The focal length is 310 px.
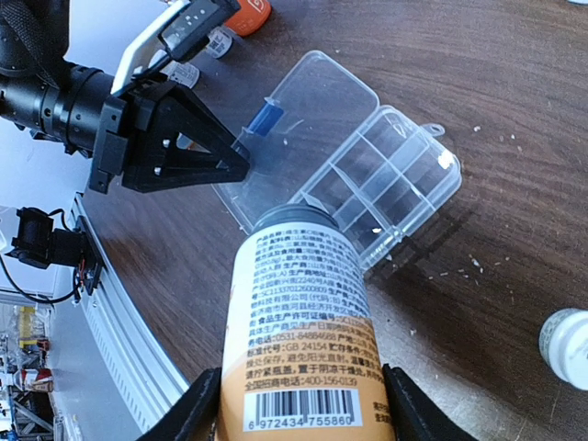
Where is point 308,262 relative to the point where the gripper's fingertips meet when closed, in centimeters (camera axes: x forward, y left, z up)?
(0.7, -0.1, 4.1)

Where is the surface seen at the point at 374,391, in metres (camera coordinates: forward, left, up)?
(0.072, -0.020, -0.046)

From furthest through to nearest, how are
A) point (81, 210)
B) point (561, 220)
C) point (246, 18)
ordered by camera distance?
1. point (81, 210)
2. point (246, 18)
3. point (561, 220)

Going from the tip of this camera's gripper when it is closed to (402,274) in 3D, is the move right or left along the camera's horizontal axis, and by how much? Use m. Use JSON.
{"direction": "right", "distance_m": 0.056}

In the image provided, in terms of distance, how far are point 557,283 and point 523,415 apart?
0.069 meters

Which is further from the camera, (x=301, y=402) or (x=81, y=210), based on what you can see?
(x=81, y=210)

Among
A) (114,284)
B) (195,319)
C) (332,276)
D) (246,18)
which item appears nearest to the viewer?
(332,276)

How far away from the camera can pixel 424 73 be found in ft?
0.582

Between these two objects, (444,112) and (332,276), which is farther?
(444,112)

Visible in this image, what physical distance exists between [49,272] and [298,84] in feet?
2.479

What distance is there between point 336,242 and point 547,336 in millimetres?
103

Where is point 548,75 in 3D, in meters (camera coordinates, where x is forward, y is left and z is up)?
(0.128, -0.146, 0.084)

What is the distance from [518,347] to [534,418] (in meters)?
0.041

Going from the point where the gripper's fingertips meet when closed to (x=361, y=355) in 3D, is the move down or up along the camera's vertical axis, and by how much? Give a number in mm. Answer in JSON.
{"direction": "up", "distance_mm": 17}

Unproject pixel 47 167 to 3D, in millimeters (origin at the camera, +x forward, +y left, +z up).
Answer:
(524, 552, 112)

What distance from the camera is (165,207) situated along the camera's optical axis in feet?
1.053

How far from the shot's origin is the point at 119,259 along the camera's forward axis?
1.224 ft

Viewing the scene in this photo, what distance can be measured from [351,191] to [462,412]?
14.5 cm

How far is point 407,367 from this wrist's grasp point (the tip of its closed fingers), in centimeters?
8.6

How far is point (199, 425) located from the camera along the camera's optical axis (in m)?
0.060

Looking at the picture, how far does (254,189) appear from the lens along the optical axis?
9.60 inches

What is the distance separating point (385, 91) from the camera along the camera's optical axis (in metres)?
0.193

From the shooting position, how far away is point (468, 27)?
163 mm

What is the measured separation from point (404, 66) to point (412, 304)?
0.504 feet

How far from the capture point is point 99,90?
0.541ft

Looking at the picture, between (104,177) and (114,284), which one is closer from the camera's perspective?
(104,177)

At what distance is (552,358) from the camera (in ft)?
0.277
